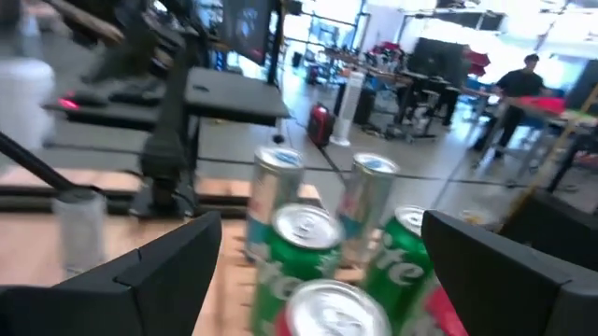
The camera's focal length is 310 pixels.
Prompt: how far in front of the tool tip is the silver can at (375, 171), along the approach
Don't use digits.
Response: twenty-two centimetres

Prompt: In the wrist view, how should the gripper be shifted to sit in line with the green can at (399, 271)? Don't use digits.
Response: right eight centimetres and down twelve centimetres

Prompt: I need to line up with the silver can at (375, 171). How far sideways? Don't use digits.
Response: right eight centimetres

